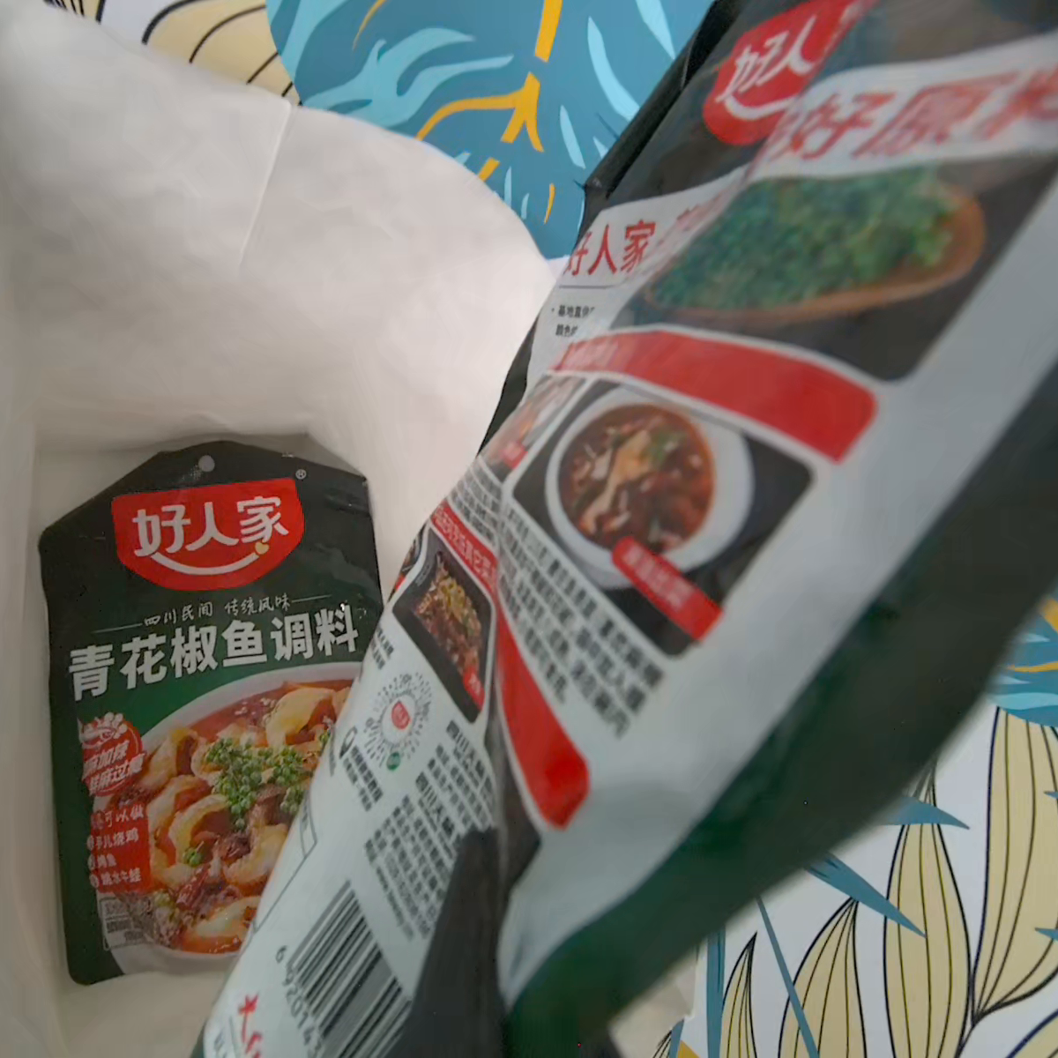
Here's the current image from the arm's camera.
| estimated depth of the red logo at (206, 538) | 32.6 cm |
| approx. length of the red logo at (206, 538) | 9.9 cm |
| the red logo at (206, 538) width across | 5.3 cm |
